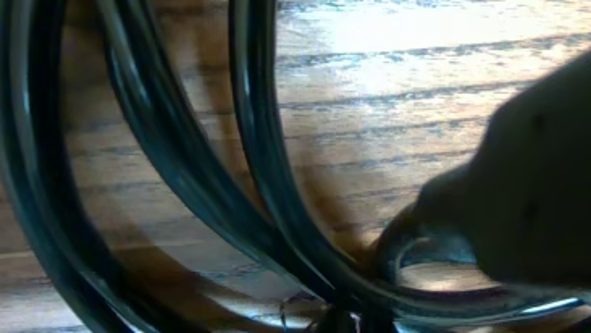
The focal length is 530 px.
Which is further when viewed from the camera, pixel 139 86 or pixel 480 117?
pixel 480 117

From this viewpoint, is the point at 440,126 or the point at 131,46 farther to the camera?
the point at 440,126

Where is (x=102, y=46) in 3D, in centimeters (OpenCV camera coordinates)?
(-2.4, -1.5, 7.0)

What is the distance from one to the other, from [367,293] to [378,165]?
0.070 feet

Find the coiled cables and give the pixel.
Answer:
(181, 155)

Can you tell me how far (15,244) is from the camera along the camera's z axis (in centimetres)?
8.0

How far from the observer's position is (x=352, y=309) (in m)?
0.089

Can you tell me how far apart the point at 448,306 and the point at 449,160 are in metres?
0.026

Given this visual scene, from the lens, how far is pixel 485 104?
8.6cm

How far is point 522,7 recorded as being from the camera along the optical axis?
0.079 m

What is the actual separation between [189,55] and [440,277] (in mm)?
62

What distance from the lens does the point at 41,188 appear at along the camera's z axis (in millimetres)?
74

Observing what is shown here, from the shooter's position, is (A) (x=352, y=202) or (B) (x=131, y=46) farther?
(A) (x=352, y=202)

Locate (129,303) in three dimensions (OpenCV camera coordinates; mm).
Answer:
(-25, 21, 85)

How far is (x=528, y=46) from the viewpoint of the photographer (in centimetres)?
8.3

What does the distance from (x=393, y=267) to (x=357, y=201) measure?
1.4 cm

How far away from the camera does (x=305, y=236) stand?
0.081 m

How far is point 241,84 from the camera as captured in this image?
7.2 cm
